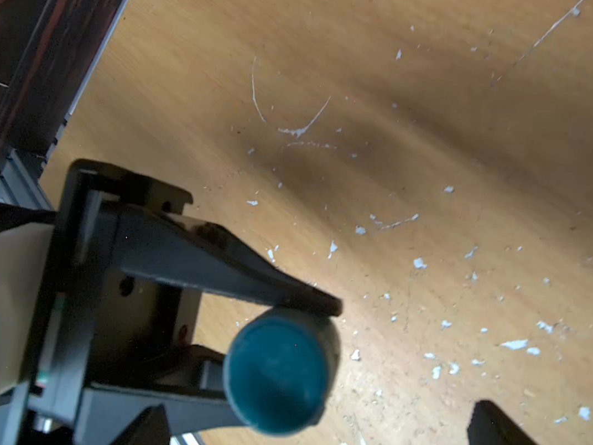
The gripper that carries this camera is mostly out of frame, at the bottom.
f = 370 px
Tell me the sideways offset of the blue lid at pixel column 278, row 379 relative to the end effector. 9 mm to the left
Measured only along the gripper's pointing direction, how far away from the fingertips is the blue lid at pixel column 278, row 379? 11 mm
